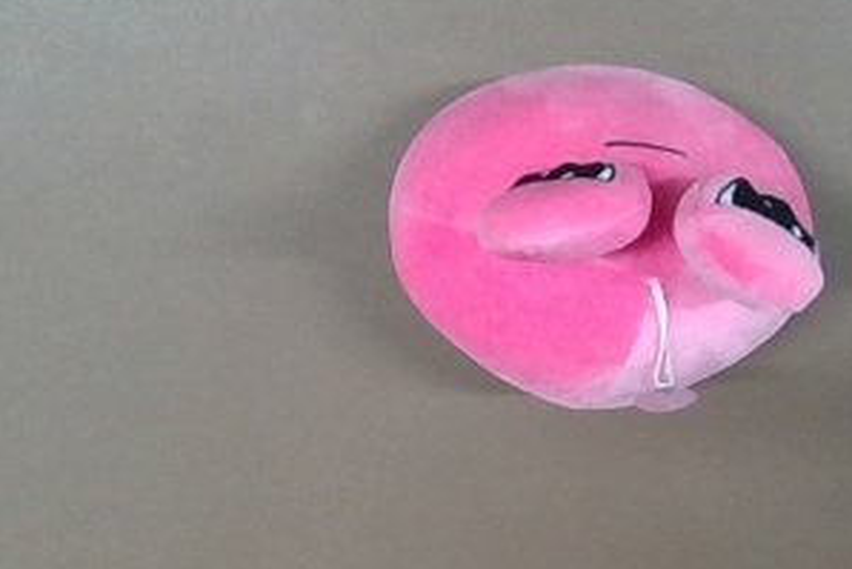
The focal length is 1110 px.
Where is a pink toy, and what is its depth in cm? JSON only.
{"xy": [604, 233], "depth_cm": 38.0}
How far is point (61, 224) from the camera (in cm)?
56.5
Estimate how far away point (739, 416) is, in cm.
58.2
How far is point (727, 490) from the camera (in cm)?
59.2
